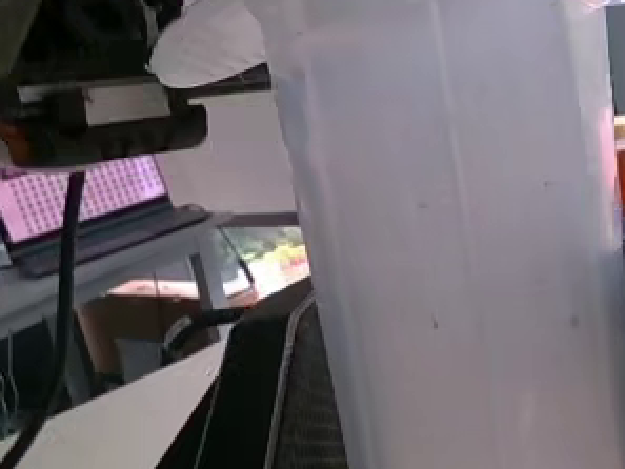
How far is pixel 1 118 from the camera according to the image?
206 mm

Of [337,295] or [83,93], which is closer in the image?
[337,295]

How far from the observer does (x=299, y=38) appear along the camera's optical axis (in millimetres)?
77

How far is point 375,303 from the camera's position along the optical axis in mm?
78

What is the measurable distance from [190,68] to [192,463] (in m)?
0.045

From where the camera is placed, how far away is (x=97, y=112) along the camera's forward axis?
19.9 cm

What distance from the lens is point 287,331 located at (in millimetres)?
86

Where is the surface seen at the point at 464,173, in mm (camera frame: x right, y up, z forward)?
(14, 5, 74)

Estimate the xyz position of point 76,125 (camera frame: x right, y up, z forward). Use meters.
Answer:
(-0.054, 0.025, 0.199)

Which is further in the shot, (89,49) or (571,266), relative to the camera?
(89,49)

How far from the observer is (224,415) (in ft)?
0.247

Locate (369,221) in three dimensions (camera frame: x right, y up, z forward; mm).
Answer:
(5, 1, 77)

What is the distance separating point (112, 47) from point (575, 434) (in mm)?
146

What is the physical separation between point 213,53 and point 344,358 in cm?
3.5

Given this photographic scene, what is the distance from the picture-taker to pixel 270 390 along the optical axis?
7.8 centimetres

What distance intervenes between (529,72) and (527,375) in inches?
1.11

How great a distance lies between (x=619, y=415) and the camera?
78 mm

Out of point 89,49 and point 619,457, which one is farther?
point 89,49

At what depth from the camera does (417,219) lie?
75mm

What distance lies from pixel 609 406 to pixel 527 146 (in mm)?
27
